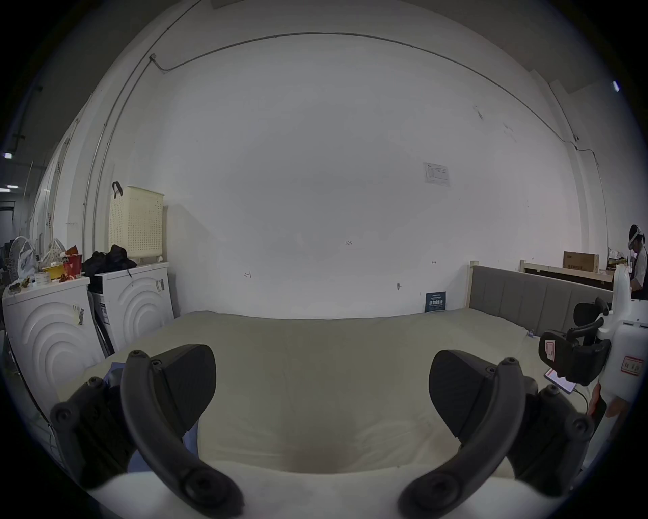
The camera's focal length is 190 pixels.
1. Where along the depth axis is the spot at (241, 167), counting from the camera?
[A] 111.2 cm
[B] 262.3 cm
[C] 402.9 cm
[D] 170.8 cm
A
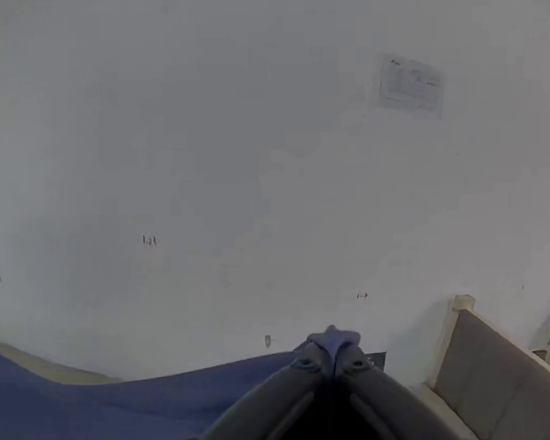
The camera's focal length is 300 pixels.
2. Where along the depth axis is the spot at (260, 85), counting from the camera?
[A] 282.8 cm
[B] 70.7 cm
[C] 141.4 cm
B
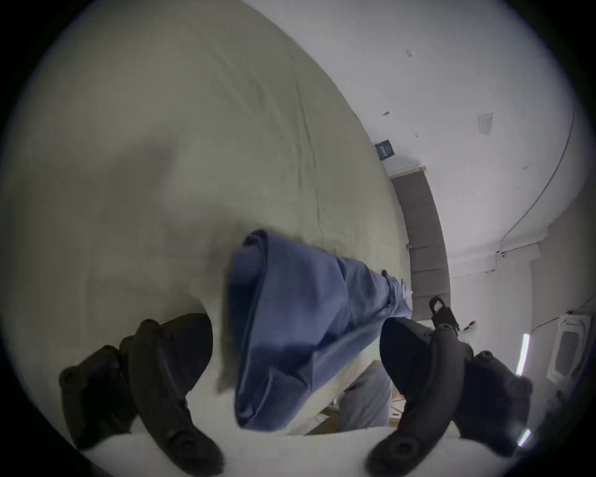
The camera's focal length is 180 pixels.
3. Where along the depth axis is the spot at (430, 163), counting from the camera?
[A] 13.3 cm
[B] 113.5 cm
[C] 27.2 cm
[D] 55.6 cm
B
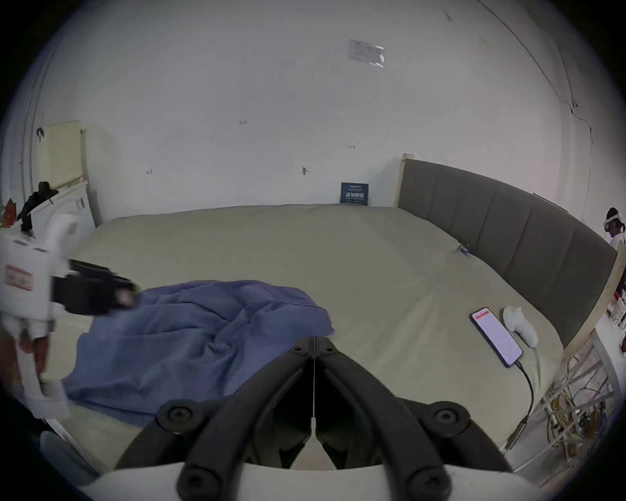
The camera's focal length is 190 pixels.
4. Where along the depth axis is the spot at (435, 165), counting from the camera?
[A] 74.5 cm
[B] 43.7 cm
A
